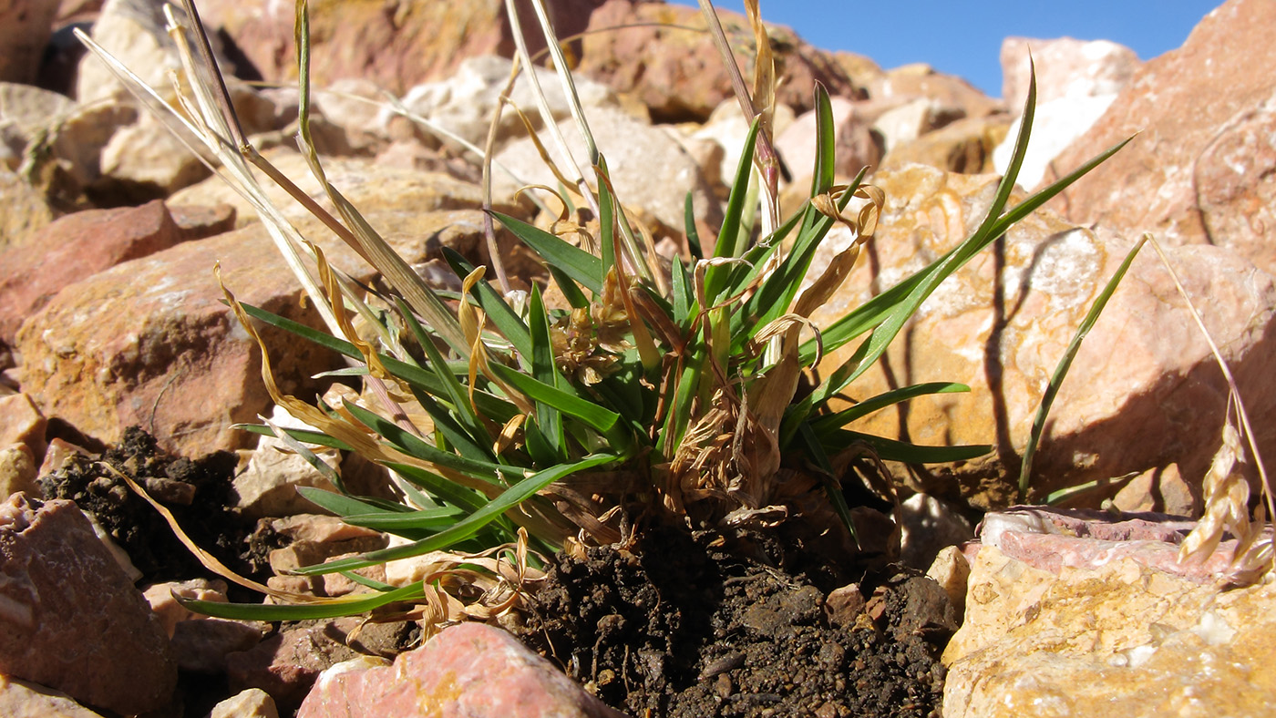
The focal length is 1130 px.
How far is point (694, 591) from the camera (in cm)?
22.9
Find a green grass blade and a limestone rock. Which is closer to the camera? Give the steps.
Green grass blade: pixel (465, 523), depth ≈ 21.3 cm
Limestone rock: pixel (193, 337), depth ≈ 33.3 cm
Depths: 21.3 < 33.3
Answer: green grass blade
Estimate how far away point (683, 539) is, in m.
0.233
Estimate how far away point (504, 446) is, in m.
0.233
